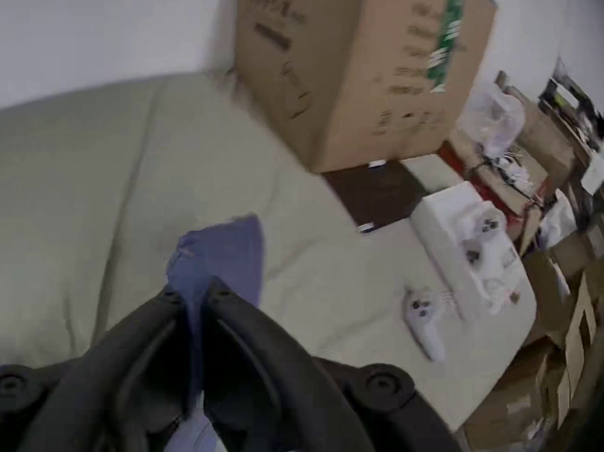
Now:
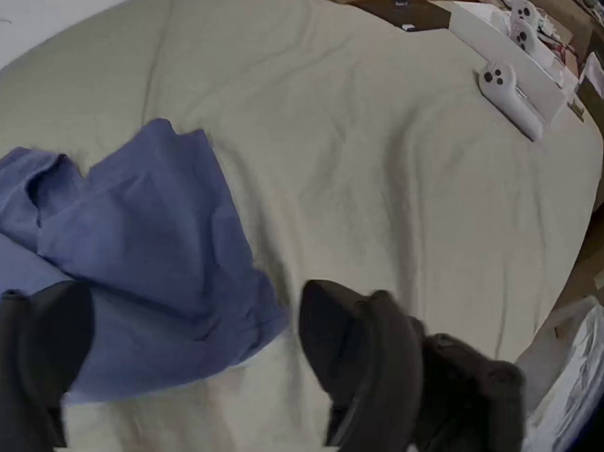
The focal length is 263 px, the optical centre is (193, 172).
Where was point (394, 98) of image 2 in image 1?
[311, 334]
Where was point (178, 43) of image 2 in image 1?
[143, 205]
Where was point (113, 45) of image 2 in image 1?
[83, 168]
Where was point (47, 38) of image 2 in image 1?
[27, 99]
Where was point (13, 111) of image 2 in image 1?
out of view
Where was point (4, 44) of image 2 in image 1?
out of view
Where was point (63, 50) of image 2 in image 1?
[37, 138]
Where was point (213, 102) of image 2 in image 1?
hidden
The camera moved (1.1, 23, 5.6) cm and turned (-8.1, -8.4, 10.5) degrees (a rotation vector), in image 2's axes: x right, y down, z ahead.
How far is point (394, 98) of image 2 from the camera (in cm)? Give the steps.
In image 1: (311, 334)
Lens distortion: too large to triangulate
Estimated depth ~ 23.5 cm
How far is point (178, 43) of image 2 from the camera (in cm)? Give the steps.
In image 1: (143, 205)
Lens distortion: too large to triangulate
Estimated depth ~ 43.0 cm
